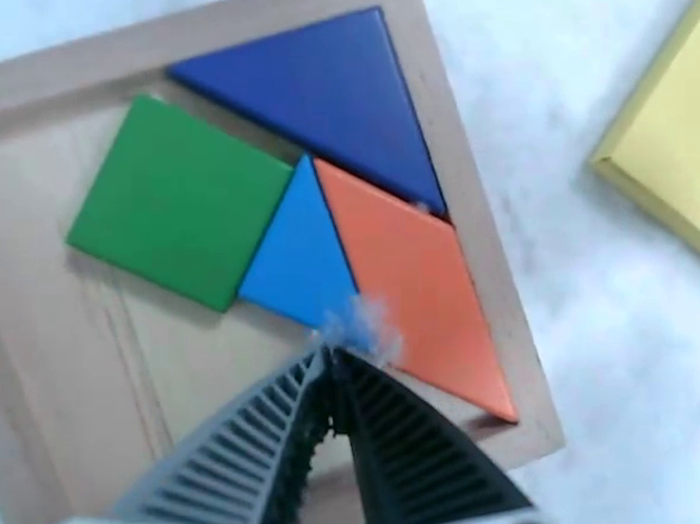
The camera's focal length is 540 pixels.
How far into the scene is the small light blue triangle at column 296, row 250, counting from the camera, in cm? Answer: 10.9 cm.
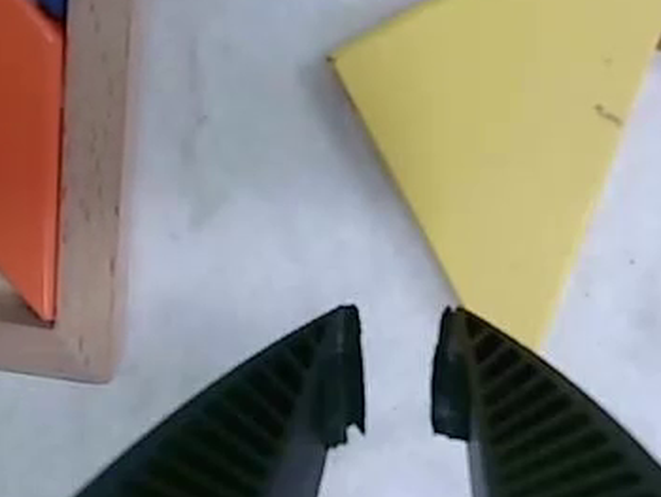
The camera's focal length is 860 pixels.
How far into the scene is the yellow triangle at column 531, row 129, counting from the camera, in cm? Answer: 13.3 cm.
